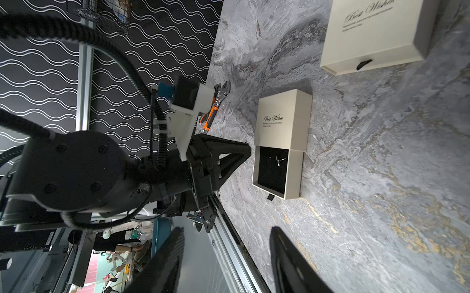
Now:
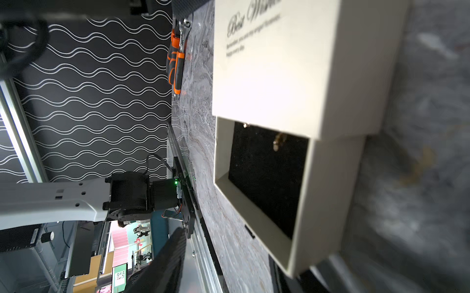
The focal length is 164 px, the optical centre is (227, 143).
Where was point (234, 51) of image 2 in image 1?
[266, 126]
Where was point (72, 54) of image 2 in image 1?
[132, 94]
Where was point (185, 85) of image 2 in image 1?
[216, 126]
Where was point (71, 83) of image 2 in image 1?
[125, 113]
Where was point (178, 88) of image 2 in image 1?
[208, 126]
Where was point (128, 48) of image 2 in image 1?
hidden
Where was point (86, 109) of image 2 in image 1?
[129, 132]
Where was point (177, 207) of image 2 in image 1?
[198, 211]
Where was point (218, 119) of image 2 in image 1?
[256, 149]
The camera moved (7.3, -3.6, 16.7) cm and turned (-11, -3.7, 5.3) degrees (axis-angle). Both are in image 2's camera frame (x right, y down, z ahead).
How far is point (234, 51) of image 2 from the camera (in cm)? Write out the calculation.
Same point in image 1: (266, 126)
Lens distortion: small, but non-square pixels can throw off triangulation
Depth by eye: about 8.3 cm
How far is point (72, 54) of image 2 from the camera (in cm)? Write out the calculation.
Same point in image 1: (132, 94)
Lens distortion: small, but non-square pixels can throw off triangulation
Depth by eye: about 43.8 cm
